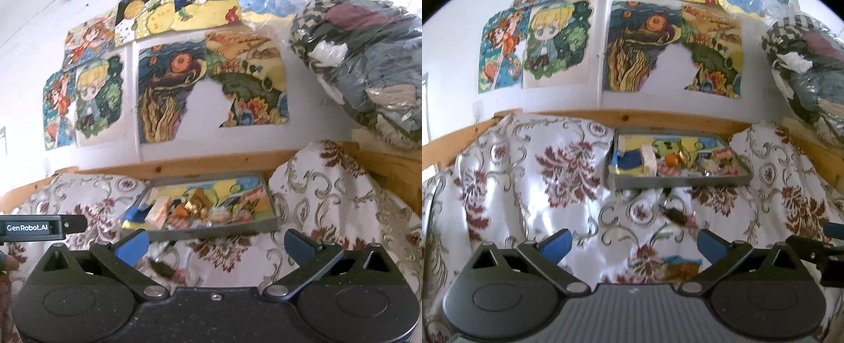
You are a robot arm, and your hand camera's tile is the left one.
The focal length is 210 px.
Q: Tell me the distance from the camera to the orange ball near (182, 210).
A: It's about 48.0 cm away.
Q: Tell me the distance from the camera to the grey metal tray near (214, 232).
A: It's about 42.0 cm away.
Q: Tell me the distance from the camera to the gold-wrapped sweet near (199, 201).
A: It's about 51.0 cm away.
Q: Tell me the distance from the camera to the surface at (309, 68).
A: It's about 50.0 cm away.
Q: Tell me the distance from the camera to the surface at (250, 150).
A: It's about 69.7 cm away.
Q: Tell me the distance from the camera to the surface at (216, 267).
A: It's about 36.4 cm away.
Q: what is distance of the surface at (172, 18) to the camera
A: I'd estimate 62.8 cm.
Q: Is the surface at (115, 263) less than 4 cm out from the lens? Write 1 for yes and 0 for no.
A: 0
